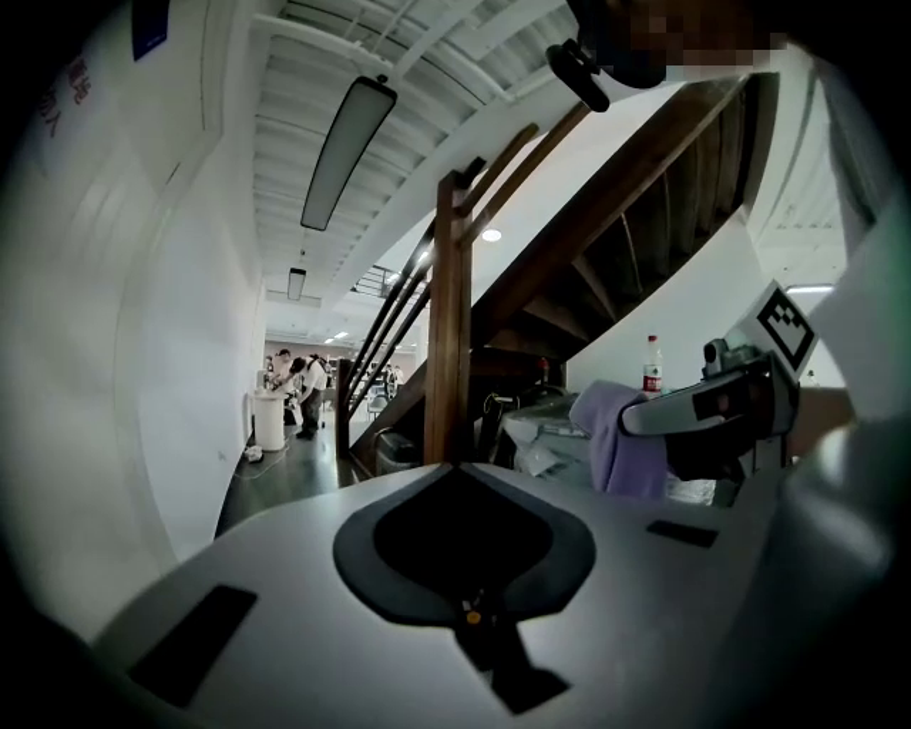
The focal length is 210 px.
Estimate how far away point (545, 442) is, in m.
0.589
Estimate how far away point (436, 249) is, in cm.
106.0
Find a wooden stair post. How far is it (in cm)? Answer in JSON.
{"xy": [447, 442], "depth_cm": 92.6}
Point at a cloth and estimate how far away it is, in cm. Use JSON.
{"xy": [628, 467], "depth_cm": 13.2}
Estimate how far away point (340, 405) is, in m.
2.405
